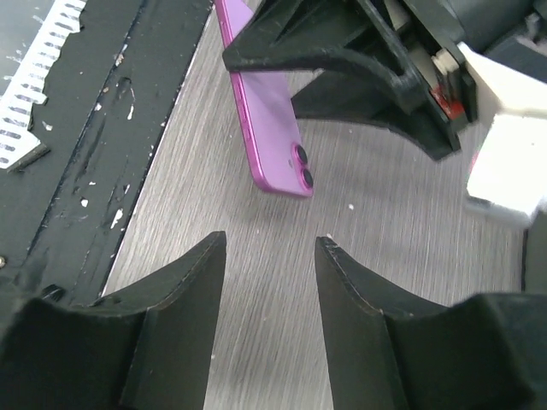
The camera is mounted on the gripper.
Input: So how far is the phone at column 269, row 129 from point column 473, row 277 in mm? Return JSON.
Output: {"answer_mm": 280}
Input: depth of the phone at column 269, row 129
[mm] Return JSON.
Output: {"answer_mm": 210}
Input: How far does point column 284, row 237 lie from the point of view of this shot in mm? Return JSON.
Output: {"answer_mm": 307}
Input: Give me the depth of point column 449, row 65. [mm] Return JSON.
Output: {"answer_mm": 135}
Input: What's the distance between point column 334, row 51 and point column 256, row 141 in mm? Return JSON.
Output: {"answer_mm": 67}
